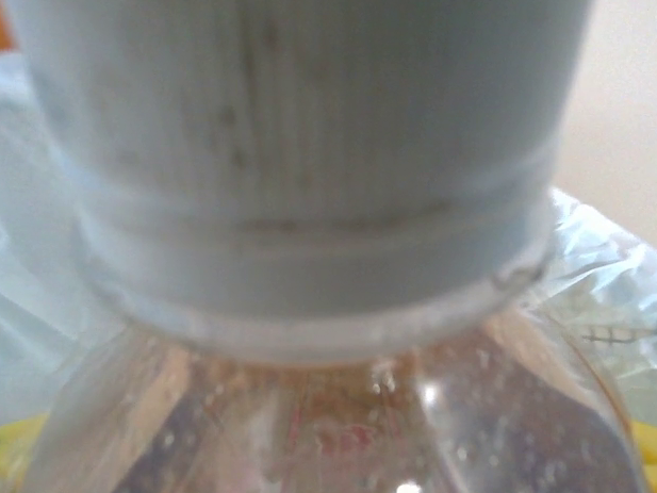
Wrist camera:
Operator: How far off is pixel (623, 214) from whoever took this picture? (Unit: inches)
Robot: 4.6 inches
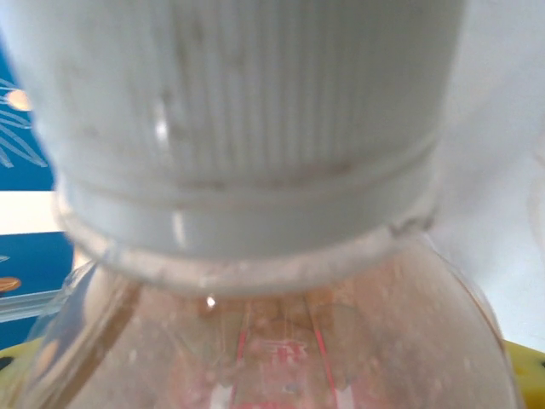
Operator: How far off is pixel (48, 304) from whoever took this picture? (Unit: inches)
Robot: 33.0 inches
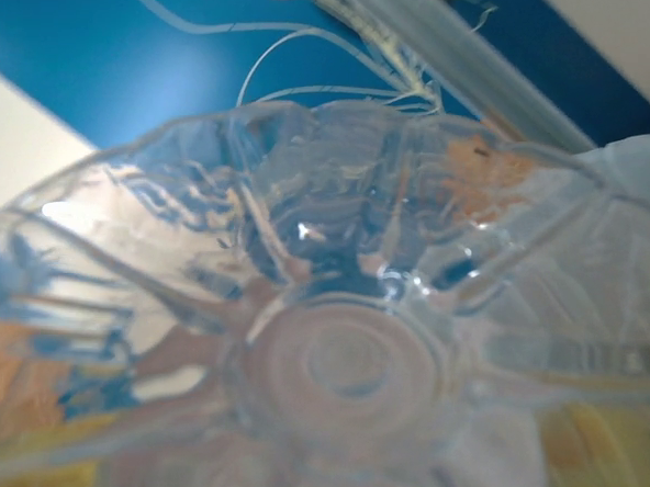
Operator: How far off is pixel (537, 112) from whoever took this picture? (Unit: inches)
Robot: 15.1 inches
